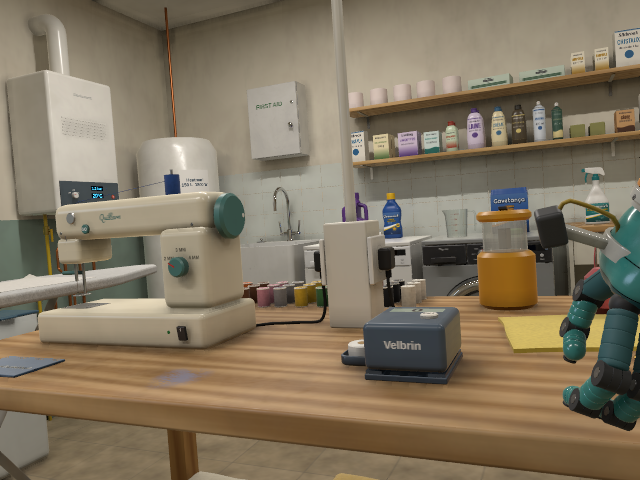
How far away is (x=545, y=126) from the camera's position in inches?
111.82

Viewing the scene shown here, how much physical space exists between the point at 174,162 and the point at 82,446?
5.528 ft

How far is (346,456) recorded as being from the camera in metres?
2.251

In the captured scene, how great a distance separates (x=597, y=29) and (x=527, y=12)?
37.7cm

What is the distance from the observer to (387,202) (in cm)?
316.5

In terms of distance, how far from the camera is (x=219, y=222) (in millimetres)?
904

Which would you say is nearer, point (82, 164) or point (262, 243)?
point (82, 164)

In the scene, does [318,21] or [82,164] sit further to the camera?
[318,21]

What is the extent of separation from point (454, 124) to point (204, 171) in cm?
157.3

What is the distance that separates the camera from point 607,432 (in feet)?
1.521

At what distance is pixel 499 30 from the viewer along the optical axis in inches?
120.77

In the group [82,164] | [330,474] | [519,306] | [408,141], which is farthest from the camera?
[408,141]

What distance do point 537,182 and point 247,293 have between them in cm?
228.6

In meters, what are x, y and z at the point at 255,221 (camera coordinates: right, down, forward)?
(-0.452, -0.130, 3.776)

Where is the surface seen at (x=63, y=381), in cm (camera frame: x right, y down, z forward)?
(-35.4, 19.5, 74.5)

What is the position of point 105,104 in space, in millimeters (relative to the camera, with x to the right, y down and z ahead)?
(-1212, -766, 3047)

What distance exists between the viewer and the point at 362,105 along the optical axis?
3.254 m

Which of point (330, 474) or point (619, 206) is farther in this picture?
point (619, 206)

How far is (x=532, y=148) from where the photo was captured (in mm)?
2960

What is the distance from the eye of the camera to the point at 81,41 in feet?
10.807

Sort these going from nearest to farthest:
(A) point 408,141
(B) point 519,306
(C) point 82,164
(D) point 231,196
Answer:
(D) point 231,196 < (B) point 519,306 < (C) point 82,164 < (A) point 408,141

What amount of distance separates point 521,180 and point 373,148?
35.76 inches

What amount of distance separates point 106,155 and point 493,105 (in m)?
2.223
